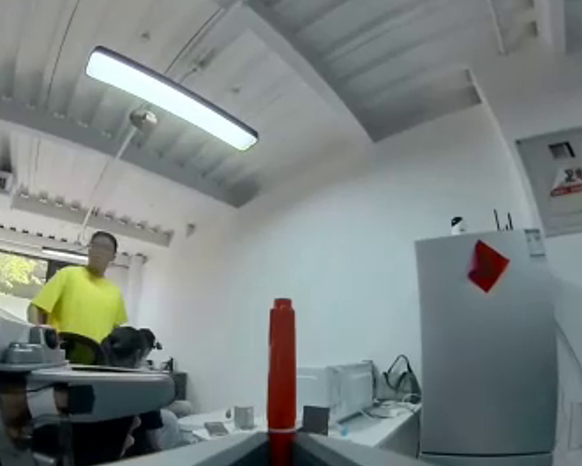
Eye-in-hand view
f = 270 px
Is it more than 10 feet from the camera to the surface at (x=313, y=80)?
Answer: No
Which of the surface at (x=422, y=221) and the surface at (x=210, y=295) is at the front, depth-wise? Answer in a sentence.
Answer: Between the surface at (x=422, y=221) and the surface at (x=210, y=295), the one more in the foreground is the surface at (x=422, y=221).
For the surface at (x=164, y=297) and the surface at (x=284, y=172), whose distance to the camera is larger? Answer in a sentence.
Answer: As for the surface at (x=164, y=297) and the surface at (x=284, y=172), the farther away is the surface at (x=164, y=297).
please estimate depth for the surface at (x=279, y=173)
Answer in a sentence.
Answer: The camera sees the surface at (x=279, y=173) at a depth of 9.3 feet.
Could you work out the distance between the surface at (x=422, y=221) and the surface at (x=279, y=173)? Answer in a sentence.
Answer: Between the surface at (x=422, y=221) and the surface at (x=279, y=173), the distance is 5.2 feet.
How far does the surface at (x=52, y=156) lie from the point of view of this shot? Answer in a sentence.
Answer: Measured from the camera, the surface at (x=52, y=156) is 7.4 feet away.
